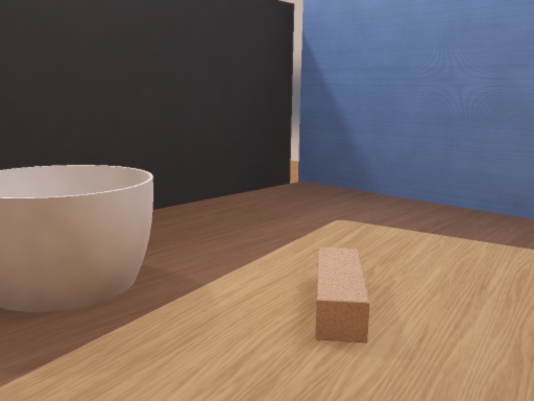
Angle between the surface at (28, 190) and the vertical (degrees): 3 deg
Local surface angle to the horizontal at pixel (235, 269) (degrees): 1 deg
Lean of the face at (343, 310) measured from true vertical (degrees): 0 deg
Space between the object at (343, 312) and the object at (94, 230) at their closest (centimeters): 17.8 cm
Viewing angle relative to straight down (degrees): 78 deg
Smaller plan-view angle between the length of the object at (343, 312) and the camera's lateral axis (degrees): 84 deg
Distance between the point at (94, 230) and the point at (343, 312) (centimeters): 23.0 cm
